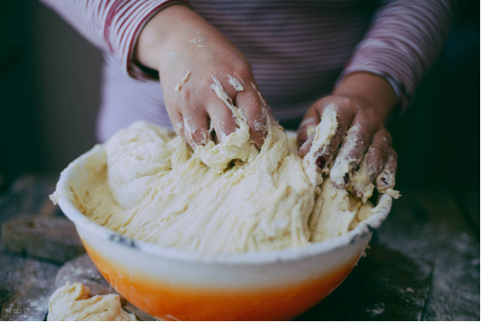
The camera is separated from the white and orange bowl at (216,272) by 47.0 cm.
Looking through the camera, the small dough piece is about 56.8 cm away.
